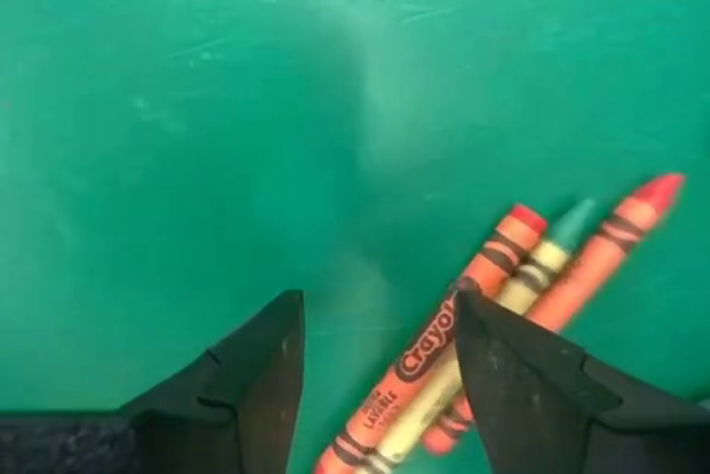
- Which horizontal and vertical shift centers the end effector on the orange-red crayon @ column 520, row 228 in inches?
= 1.3 to the right / 0.7 up
- How far must I push the gripper forward so the fingertips line up with the orange-red crayon @ column 520, row 228 in inches?
= 0.3
